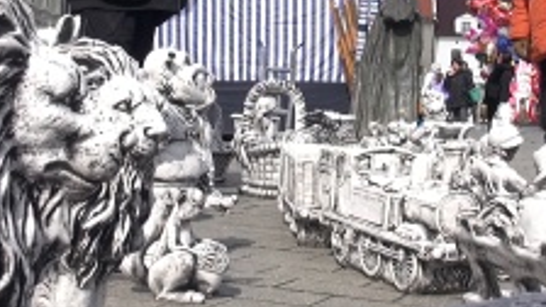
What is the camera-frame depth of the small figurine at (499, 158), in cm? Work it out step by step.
Edge pixels: (499, 119), (498, 196)
Physical size across the line of sight ~ 31.8 cm
Size in pixels = sqrt((499 - 498)**2 + (196 - 119)**2) = 77 px
Focal length ~ 1070 px
Distance from the camera = focal length * physical size / size in pixels = 1070 * 31.8 / 77 = 441.9 cm
